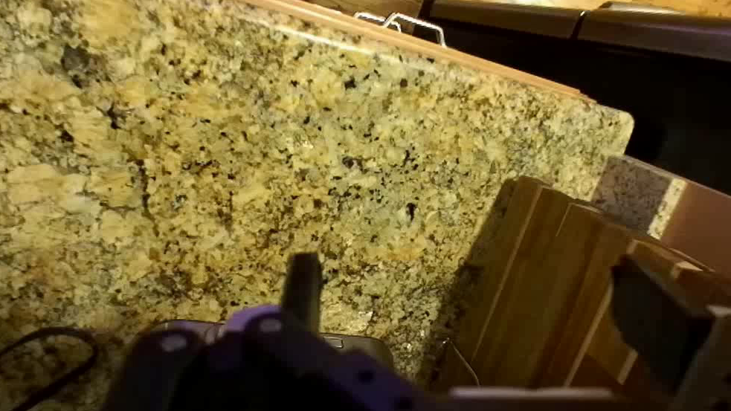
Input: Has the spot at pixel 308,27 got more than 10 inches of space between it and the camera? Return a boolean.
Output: true
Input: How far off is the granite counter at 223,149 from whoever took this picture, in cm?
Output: 54.6 centimetres, roughly.
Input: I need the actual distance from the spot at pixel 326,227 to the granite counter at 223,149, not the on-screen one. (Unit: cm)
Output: Looks like 14.1 centimetres.
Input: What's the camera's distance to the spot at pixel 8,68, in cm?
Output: 47.3 centimetres, roughly.
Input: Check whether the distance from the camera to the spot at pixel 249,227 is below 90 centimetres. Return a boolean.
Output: true
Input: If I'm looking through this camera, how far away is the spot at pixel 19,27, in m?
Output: I'd say 0.465 metres.
